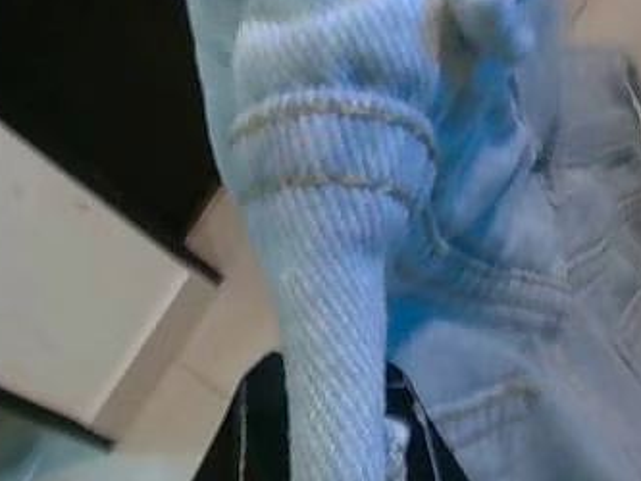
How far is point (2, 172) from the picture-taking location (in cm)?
95.1

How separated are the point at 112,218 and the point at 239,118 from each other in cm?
104.9

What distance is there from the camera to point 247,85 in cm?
8.5

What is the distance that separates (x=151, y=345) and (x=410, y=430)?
117.0 cm

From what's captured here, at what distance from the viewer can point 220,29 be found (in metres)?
0.099

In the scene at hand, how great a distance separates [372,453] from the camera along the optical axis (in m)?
0.073

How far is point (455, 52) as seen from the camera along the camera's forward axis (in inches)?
3.69

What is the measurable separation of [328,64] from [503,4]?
25mm

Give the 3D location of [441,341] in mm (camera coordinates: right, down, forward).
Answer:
(20, 17, 132)

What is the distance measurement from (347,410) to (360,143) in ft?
0.087

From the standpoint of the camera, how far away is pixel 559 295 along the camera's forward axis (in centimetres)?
14.8

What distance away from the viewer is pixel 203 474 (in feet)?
0.260

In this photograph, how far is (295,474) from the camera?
7.3cm

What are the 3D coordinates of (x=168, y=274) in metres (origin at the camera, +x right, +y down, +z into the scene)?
(-0.236, 0.052, 1.195)

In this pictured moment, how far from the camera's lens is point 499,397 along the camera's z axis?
0.132 m

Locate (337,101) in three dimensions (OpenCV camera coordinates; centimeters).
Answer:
(0.2, -1.4, 8.0)

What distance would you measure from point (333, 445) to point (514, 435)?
68mm
